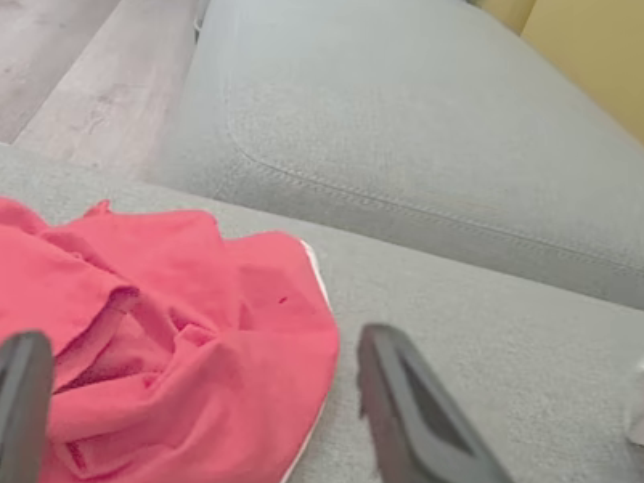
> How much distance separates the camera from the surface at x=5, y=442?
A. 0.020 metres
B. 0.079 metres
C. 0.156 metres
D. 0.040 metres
B.
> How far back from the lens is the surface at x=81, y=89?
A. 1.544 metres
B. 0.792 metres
A.
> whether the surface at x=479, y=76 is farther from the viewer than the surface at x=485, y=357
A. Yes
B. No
A.
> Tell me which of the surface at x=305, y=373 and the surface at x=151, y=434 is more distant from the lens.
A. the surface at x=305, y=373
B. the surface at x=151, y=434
A.
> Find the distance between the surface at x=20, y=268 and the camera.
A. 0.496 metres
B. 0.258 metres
B.
